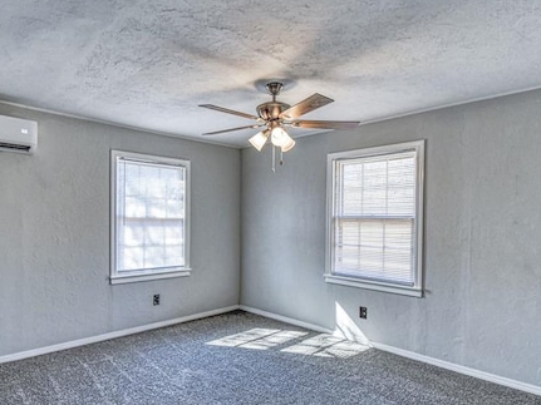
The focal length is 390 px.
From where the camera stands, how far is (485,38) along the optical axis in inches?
96.0

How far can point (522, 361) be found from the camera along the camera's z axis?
328cm

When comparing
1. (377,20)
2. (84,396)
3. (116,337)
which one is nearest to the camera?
(377,20)

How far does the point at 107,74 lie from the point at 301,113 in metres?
1.45

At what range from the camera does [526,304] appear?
330 centimetres

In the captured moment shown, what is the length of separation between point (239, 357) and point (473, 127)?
2.97 metres

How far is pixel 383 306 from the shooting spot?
412 cm

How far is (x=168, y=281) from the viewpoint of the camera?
4733 mm

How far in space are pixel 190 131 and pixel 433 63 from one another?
2.75 meters

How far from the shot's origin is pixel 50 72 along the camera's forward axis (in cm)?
276

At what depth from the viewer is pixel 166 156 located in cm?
475

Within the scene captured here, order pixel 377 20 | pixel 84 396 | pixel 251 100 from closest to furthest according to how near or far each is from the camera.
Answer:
pixel 377 20 → pixel 84 396 → pixel 251 100

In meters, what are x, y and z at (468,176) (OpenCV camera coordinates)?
(1.72, -0.22, 3.64)

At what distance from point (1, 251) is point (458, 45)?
3.91m

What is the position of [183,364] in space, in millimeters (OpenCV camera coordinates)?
(-800, 1486, 3477)

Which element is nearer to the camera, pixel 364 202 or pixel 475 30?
pixel 475 30

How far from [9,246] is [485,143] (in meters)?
4.31

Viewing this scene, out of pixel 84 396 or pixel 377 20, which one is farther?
pixel 84 396

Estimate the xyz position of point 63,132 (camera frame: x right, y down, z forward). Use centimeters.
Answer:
(-210, -71, 384)

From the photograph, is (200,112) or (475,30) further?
(200,112)

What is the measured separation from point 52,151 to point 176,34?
224 centimetres

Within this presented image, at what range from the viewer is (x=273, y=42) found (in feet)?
7.82

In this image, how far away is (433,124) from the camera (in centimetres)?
388
